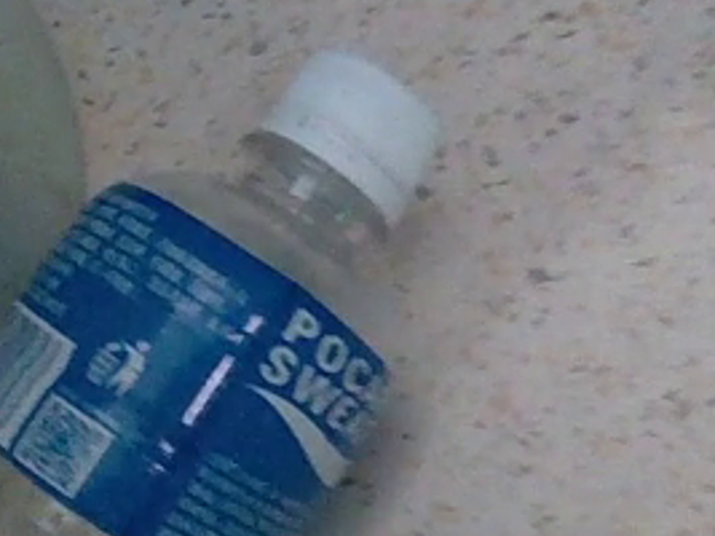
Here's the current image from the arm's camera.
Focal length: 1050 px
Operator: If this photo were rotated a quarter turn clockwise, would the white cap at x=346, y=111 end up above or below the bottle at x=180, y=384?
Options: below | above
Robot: below
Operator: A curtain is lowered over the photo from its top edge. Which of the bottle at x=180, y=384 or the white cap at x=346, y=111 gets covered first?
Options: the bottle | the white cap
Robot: the white cap
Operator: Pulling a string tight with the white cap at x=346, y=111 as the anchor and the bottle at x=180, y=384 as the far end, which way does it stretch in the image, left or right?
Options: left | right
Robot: left
